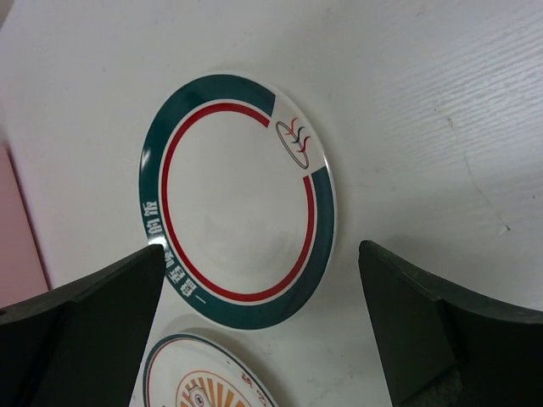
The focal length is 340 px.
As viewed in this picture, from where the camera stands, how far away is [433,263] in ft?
0.57

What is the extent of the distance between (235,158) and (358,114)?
90mm

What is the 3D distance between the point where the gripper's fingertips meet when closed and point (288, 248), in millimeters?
71

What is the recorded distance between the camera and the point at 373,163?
0.18 meters

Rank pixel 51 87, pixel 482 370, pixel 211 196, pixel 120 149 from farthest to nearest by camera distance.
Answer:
1. pixel 51 87
2. pixel 120 149
3. pixel 211 196
4. pixel 482 370

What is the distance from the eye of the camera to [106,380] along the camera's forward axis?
9.6 cm

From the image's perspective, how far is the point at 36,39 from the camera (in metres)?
0.38

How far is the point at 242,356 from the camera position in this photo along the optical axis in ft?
0.86

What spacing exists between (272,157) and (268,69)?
0.06 metres

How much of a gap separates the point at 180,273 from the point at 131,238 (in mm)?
84

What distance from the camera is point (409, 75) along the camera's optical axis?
168mm

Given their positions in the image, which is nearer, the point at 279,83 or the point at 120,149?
the point at 279,83

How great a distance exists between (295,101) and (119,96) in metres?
0.19

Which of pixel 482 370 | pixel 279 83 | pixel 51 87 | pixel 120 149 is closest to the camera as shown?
pixel 482 370

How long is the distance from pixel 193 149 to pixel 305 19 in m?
0.12

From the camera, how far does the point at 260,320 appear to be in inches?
9.13

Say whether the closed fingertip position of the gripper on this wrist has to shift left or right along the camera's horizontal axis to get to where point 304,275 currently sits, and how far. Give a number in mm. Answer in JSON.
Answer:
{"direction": "right", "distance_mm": 24}

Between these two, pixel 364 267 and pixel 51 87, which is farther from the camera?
pixel 51 87

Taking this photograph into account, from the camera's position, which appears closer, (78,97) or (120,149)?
(120,149)

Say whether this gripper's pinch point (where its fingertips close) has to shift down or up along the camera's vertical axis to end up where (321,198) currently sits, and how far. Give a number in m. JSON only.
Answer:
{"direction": "up", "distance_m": 0.023}

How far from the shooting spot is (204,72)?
244 mm

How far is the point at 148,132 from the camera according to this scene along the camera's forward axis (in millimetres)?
263

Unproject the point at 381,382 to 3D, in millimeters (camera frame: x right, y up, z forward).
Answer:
(65, -107, 201)

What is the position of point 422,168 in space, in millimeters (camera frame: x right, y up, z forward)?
(77, 19, 171)

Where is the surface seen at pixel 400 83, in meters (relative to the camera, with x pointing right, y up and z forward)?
(0.065, 0.063, 0.171)

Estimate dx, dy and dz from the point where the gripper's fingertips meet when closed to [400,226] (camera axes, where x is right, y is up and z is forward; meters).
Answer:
(0.075, 0.008, 0.033)

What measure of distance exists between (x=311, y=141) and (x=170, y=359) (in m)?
0.24
